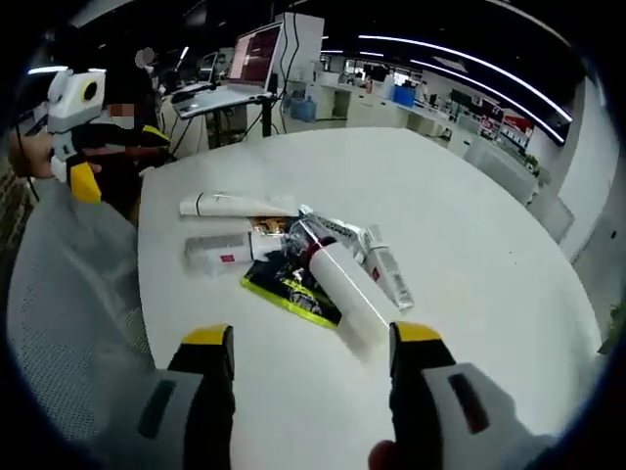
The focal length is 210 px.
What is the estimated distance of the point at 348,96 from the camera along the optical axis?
10.025 ft

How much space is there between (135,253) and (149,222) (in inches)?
2.45

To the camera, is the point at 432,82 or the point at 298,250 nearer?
the point at 298,250

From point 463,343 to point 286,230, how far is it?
0.285 m

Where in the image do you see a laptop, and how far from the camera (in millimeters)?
(245,69), 499 millimeters

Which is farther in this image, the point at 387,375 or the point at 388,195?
the point at 388,195

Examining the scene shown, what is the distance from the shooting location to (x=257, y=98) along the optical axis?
462 millimetres

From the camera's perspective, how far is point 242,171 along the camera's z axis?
1.306 ft

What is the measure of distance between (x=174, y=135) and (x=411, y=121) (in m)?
2.827

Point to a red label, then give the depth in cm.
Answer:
(227, 258), 22.1 cm

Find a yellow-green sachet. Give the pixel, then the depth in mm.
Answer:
[289,294], 215 mm

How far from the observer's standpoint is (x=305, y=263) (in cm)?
23.5

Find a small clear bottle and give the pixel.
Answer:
(386, 274)

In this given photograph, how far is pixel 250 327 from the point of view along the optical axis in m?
0.186

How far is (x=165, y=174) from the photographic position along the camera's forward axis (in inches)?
15.11

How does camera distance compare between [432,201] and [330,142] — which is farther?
[330,142]

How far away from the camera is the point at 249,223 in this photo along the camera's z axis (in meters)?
0.292

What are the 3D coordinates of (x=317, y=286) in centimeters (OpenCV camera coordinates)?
(0.7, 5.8, 22.5)

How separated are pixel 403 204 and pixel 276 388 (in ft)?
1.197

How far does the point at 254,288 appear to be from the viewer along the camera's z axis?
217 millimetres

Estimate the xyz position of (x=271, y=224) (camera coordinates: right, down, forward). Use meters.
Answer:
(-0.057, -0.014, 0.291)

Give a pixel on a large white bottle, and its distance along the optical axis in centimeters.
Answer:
[344,292], 19.1 centimeters
